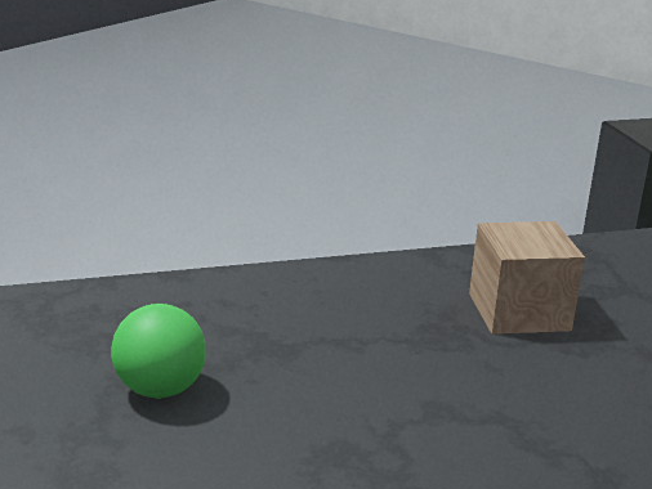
> Which has more distance from the camera: the spot at pixel x=25, y=157 or the block at x=526, y=277? Tell me briefly.
The spot at pixel x=25, y=157.
> Could you work out the distance between the spot at pixel x=456, y=291 and the spot at pixel x=25, y=157? A rough figure will do. Tell me briefly.
6 ft
> Let me know whether the spot at pixel x=218, y=368 is farther from the camera than 0.9 ft.
Yes
> Depth of the spot at pixel x=621, y=179 from the viewer? A rough figure will do. Tell me briefly.
6 ft or so.
